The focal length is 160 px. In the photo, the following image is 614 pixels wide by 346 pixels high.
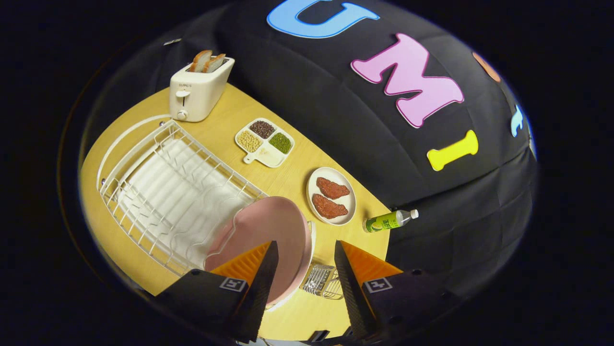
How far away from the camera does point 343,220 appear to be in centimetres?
43.0

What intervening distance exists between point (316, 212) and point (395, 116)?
1.471 feet

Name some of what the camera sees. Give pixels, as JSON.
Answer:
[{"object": "pink plate", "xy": [268, 230]}]

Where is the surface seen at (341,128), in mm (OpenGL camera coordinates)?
(112, 216, -542)

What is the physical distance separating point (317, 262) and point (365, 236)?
0.213 metres

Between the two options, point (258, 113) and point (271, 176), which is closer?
point (271, 176)

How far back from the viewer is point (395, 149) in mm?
556

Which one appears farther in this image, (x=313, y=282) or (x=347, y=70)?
(x=347, y=70)

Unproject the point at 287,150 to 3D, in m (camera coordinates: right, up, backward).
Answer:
(-0.069, 0.099, -0.453)

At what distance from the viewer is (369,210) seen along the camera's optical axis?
21.65 inches

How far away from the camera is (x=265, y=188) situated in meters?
0.370

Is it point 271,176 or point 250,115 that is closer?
point 271,176

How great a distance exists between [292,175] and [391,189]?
0.571 meters

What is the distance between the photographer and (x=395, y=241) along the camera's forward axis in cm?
78.0

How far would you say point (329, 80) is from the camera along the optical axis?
40.1 cm

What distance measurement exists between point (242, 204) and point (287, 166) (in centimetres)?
18.1

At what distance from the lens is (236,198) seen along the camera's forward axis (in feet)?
1.027

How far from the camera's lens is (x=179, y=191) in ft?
0.784
